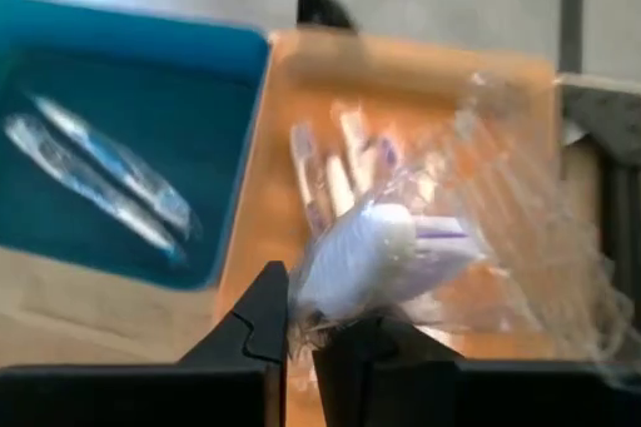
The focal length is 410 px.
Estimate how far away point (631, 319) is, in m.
0.251
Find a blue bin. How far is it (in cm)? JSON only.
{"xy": [158, 78], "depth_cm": 34.8}
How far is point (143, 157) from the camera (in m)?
0.323
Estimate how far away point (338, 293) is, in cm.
7.2
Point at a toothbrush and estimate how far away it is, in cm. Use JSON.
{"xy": [60, 163], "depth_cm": 32.1}
